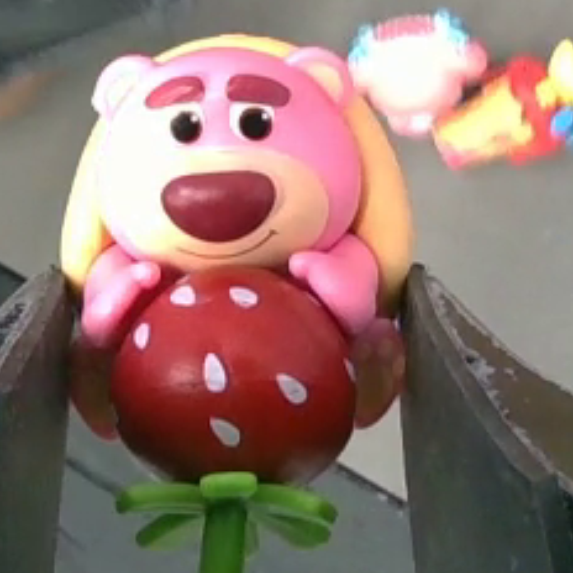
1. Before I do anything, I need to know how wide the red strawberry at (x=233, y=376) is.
The red strawberry at (x=233, y=376) is approximately 3.0 cm in width.
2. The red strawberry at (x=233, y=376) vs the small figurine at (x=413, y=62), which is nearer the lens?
Looking at the red strawberry at (x=233, y=376) and the small figurine at (x=413, y=62), the camera sits closer to the red strawberry.
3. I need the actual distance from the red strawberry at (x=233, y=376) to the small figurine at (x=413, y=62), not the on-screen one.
The distance of the red strawberry at (x=233, y=376) from the small figurine at (x=413, y=62) is about 28.4 cm.
